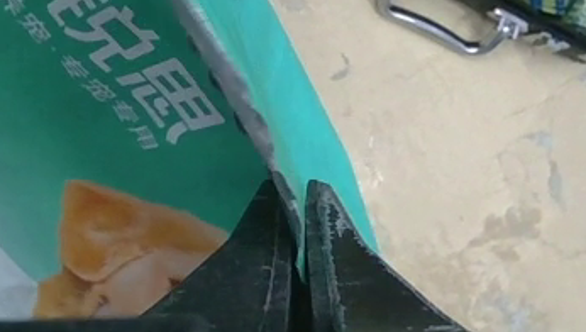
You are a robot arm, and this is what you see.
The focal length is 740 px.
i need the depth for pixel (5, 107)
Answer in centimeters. 17.0
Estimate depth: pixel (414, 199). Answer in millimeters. 548
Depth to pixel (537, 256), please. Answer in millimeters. 603
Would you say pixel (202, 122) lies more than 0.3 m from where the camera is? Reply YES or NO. NO.
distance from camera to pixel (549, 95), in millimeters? 595
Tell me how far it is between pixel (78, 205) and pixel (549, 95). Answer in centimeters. 49.8
